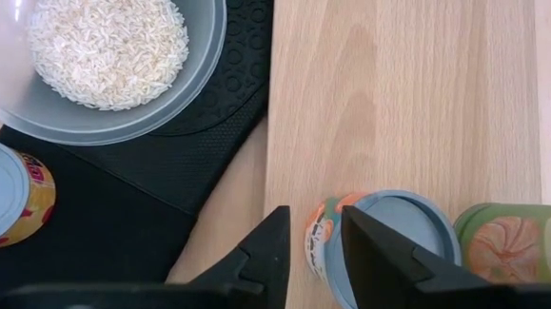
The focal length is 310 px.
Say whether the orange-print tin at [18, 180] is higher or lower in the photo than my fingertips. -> The orange-print tin at [18, 180] is higher in the photo.
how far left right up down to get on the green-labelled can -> Roughly 11.0 cm right and 3.2 cm down.
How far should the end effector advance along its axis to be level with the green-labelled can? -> Approximately 3.6 cm.
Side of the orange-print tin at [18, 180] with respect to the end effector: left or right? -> Left, no doubt.
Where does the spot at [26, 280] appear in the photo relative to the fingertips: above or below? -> The spot at [26, 280] appears below the fingertips in the photo.
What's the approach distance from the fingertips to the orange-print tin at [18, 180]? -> The orange-print tin at [18, 180]: 6.7 cm.
